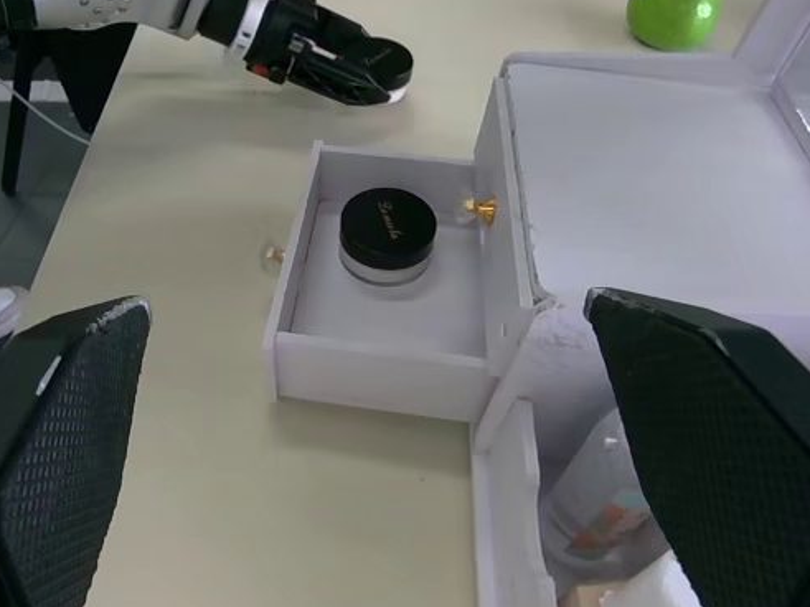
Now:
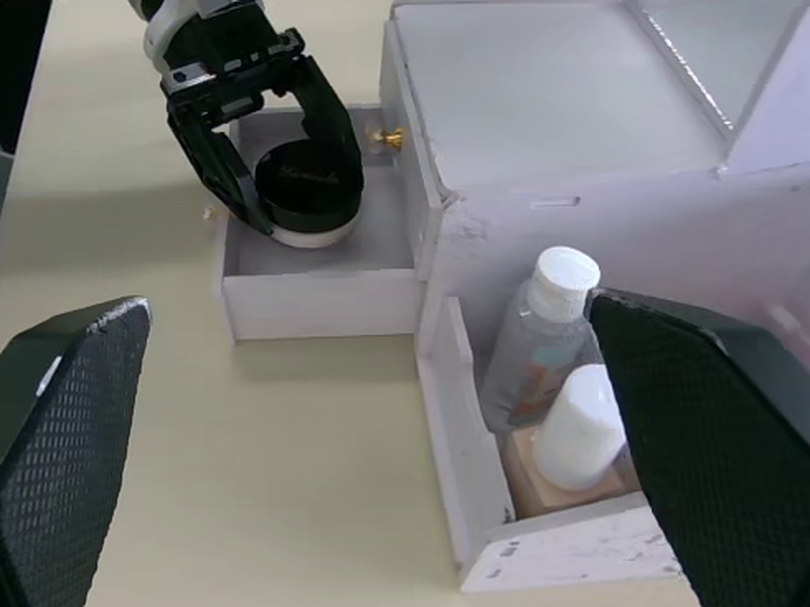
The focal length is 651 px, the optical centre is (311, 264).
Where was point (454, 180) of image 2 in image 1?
[550, 282]
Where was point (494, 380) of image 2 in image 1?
[559, 500]
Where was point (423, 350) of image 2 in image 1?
[480, 446]
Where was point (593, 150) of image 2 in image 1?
[719, 269]
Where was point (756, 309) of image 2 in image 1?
out of view
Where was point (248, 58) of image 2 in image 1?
moved
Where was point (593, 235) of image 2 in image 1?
hidden
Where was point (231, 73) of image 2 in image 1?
moved
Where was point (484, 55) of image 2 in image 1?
[602, 133]
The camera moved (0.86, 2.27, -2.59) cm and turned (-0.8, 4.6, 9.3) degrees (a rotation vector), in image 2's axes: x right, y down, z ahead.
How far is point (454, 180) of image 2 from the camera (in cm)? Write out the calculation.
Match in image 1: (550, 282)
Lens distortion: small
With the camera's turn undone = (550, 282) rotated by (0.8, -4.6, -9.3) degrees = (492, 239)
Shift in y = 239 - 180 = 59 px
Pixels from centre = 239 - 264 = -25 px
Depth = (focal length * move down - pixels from centre * move ahead) / shift = (651 * 2.27 - (-25) * (-2.59)) / 59 = (1477.77 - 64.75) / 59 = 1413.02 / 59 = 23.9 cm
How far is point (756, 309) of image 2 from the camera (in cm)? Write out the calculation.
Match in image 1: out of view, so can't triangulate
Depth ~ 30.2 cm
